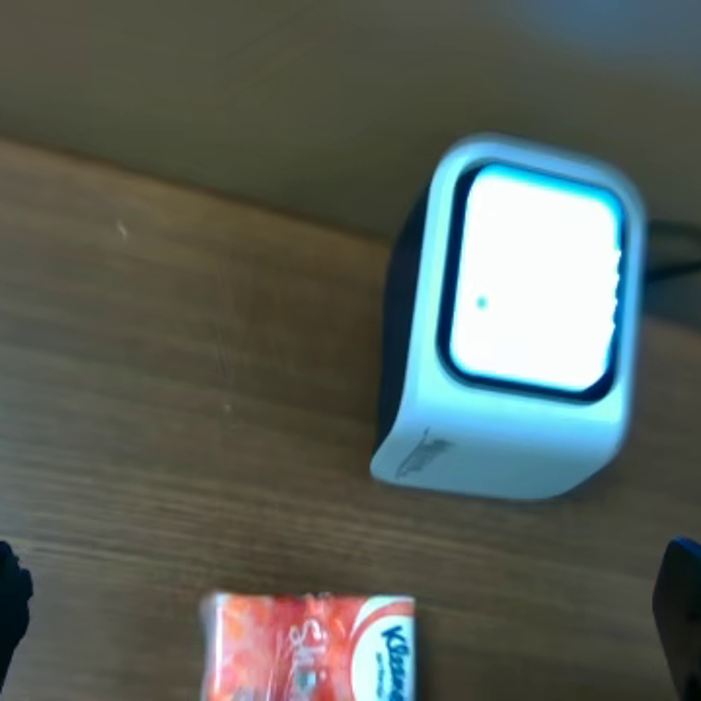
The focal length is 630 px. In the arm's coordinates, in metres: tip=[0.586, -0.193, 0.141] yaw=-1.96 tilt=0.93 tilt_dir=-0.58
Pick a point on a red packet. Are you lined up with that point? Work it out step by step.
Red packet: at (298, 649)
Spot straight below the gripper: (233, 622)
Gap right in the picture ~ 0.024 m
Gap up in the picture ~ -0.009 m
Picture right, in the arm's axes = (cos(yaw), sin(yaw)) = (cos(-1.96), sin(-1.96)) = (-0.379, -0.925)
Picture up, in the arm's axes = (-sin(yaw), cos(yaw)) = (0.925, -0.379)
Move = gap right * picture right + gap up * picture up = 0.024 * (-0.379, -0.925) + (-0.009) * (0.925, -0.379) = (-0.017, -0.019) m
Target = tip + move = (0.586, -0.193) + (-0.017, -0.019) = (0.569, -0.212) m
Length of the move = sqrt((-0.017)**2 + (-0.019)**2) = 0.025 m
Lined up (within 0.02 m)? 0.025 >= 0.02, so no
